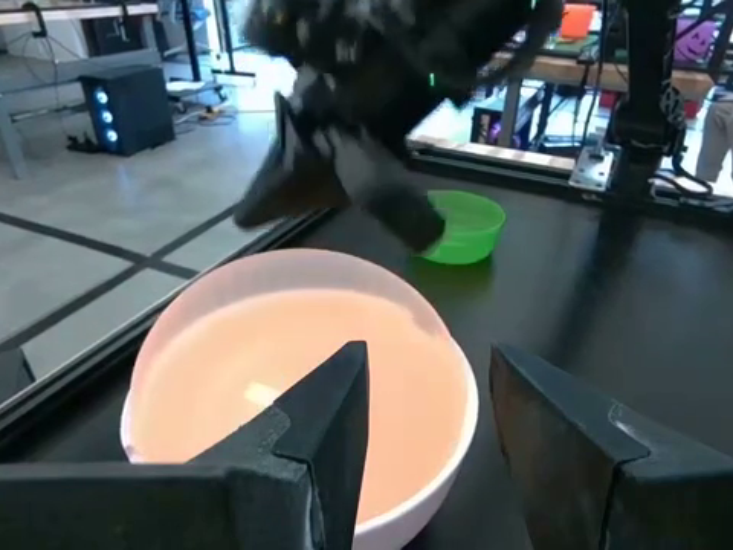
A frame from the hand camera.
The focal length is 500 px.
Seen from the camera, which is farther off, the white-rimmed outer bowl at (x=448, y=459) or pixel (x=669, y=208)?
pixel (x=669, y=208)

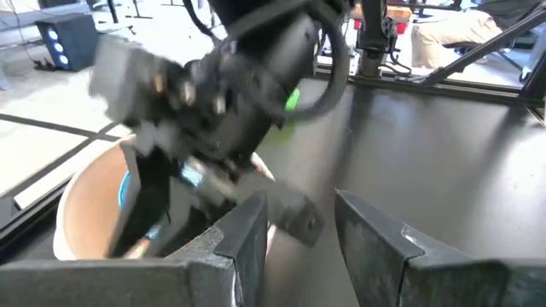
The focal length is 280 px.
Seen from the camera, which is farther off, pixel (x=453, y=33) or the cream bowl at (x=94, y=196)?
pixel (x=453, y=33)

